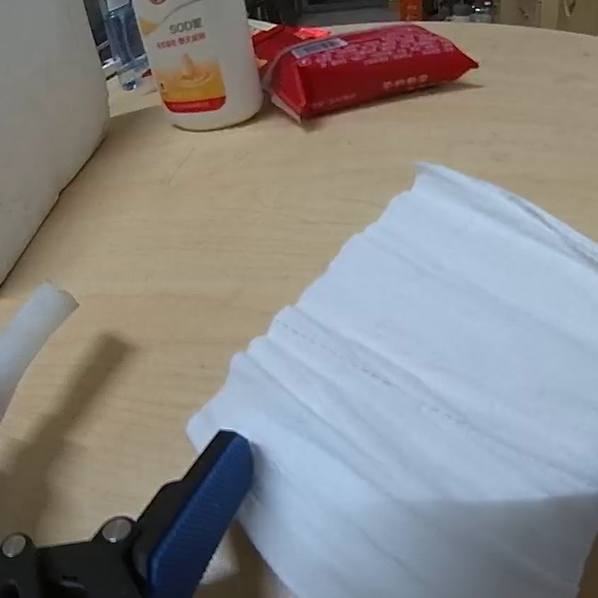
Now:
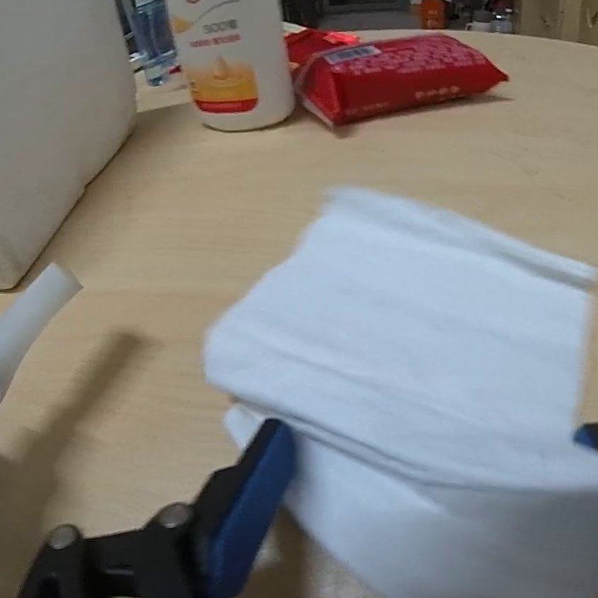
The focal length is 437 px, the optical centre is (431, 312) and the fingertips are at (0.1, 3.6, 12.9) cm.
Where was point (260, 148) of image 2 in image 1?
[230, 146]
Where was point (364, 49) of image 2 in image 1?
[331, 42]
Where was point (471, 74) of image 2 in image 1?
[440, 62]
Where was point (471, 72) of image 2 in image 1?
[440, 60]
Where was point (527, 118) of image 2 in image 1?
[499, 106]
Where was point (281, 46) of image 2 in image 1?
[247, 43]
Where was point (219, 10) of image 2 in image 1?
[184, 9]
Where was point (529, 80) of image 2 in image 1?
[501, 67]
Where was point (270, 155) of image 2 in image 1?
[240, 152]
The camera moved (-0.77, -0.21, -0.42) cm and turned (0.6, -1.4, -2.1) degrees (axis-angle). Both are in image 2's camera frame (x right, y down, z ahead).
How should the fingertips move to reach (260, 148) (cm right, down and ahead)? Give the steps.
Match in image 1: (230, 146)
Lens distortion: too large to triangulate
Depth ~ 22.3 cm
Right of the camera ~ -9.8 cm
Down from the camera ~ -9.3 cm
From the fingertips = (right, down, depth) - fingertips = (-9.8, -9.3, 22.3) - (0.1, 3.6, 12.9) = (-9.9, -12.9, 9.4) cm
Between the fingers? no
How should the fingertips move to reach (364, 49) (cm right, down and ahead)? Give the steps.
Match in image 1: (331, 42)
Lens distortion: too large to triangulate
Depth ~ 22.7 cm
Right of the camera ~ -4.0 cm
Down from the camera ~ -15.9 cm
From the fingertips = (right, down, depth) - fingertips = (-4.0, -15.9, 22.7) - (0.1, 3.6, 12.9) = (-4.1, -19.5, 9.8) cm
Between the fingers? no
